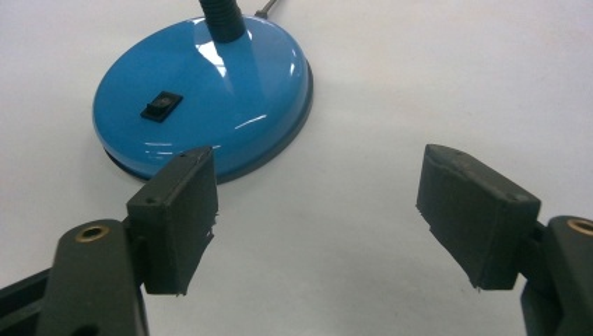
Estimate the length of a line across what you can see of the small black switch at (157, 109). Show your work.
True size: about 2.0 cm
Edge pixels: (149, 118), (173, 94)
Size in the image = sqrt((173 - 149)^2 + (118 - 94)^2) = 34 px
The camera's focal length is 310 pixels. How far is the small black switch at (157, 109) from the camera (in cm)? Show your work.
Distance from the camera = focal length * true size / size in the image = 310 * 2.0 / 34 = 18.2 cm
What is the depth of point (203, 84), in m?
0.18
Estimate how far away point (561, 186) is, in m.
0.15
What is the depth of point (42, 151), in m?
0.20
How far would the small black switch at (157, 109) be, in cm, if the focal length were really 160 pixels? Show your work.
Distance from the camera = focal length * true size / size in the image = 160 * 2.0 / 34 = 9.4 cm
